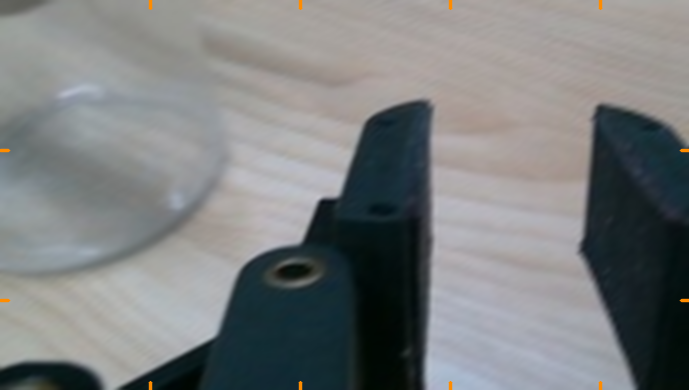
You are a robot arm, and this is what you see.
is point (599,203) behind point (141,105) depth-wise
no
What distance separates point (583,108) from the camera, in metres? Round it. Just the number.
0.22
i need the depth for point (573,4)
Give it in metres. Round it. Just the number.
0.26
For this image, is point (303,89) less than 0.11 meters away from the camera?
no
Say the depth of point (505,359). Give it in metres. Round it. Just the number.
0.16
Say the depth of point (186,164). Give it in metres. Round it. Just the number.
0.19
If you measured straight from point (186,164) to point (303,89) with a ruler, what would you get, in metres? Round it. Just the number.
0.06
